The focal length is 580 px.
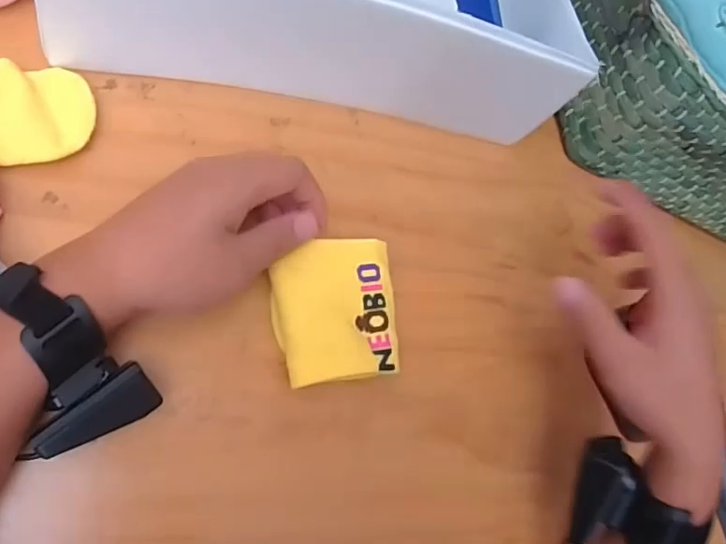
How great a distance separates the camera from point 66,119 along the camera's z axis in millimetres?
315

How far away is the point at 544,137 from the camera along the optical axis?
0.507 m

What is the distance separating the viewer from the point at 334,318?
13.30 inches

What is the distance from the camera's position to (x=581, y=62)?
1.236 ft

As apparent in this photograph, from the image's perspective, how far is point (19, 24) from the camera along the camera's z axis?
1.100 ft

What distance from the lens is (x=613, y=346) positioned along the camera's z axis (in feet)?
0.969

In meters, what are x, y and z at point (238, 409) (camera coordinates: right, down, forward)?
(-0.069, 0.079, 0.317)

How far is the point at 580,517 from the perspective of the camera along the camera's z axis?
0.330m

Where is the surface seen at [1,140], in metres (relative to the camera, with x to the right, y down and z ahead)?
(-0.217, -0.086, 0.298)

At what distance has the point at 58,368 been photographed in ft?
0.769

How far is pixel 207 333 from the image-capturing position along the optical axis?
0.327m

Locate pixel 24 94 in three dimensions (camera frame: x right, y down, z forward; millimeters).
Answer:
(-208, -119, 309)

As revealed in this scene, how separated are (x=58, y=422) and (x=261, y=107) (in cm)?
25.2
